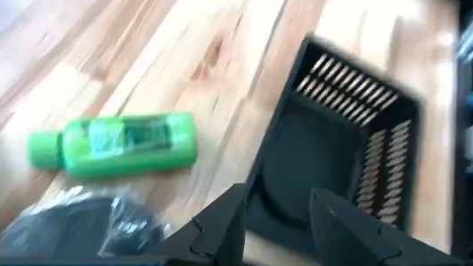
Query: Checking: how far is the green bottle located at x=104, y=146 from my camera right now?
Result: Roughly 6.9 inches.
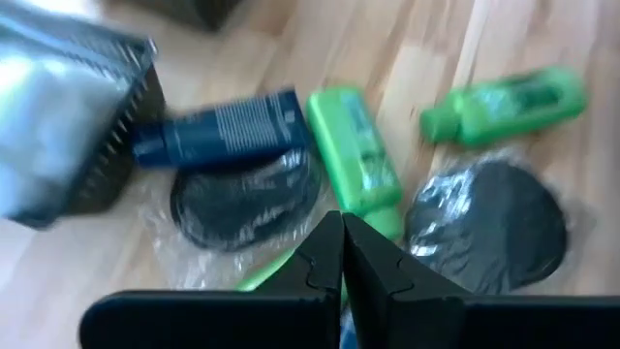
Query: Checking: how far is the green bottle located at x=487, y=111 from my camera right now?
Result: Roughly 7.5 inches.
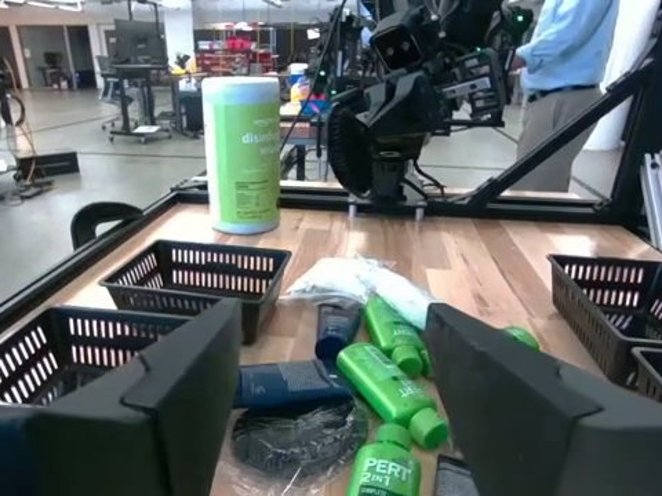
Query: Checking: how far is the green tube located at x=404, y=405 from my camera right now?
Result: Roughly 12.0 inches.
